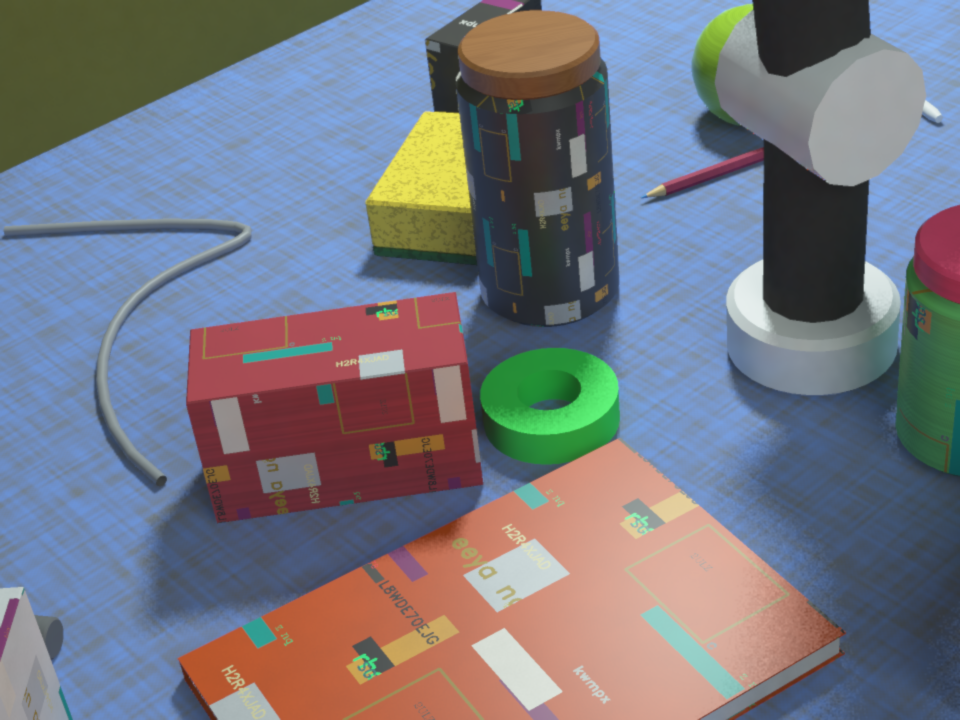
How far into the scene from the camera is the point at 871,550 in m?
0.741

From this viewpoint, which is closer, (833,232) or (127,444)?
(833,232)

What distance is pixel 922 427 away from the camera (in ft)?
2.505

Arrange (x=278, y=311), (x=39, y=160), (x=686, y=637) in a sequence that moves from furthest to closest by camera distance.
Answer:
1. (x=39, y=160)
2. (x=278, y=311)
3. (x=686, y=637)

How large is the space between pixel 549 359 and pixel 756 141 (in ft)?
0.874

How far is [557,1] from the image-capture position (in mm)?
1212

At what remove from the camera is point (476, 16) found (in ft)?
3.417

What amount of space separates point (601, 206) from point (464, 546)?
210 mm

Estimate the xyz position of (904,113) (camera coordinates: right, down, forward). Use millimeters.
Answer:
(192, -111, 752)

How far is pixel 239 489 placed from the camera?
2.577 ft

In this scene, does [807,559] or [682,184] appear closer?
[807,559]

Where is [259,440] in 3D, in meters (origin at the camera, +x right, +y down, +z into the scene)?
(-0.102, 0.037, 0.769)

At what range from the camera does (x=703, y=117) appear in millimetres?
1058

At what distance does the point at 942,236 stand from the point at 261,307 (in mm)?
387

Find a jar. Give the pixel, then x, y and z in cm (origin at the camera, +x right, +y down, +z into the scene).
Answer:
(539, 166), at (3.0, -9.6, 82.9)

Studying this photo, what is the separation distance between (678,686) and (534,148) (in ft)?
0.935

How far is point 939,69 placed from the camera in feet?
3.534

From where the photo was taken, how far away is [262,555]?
777 mm
